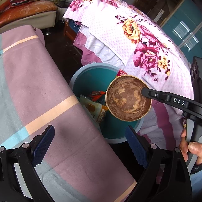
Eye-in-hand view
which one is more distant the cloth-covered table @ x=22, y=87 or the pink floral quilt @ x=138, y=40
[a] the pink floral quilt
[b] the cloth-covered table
[a]
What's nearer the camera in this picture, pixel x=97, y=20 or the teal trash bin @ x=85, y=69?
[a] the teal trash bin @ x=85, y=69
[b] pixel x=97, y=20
[a]
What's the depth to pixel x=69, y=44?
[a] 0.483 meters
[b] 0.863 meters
[b]
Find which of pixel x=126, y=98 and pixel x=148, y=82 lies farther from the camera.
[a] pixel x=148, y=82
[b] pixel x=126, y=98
[a]
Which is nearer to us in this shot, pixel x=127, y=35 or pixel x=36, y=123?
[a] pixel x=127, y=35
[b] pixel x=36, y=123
[b]
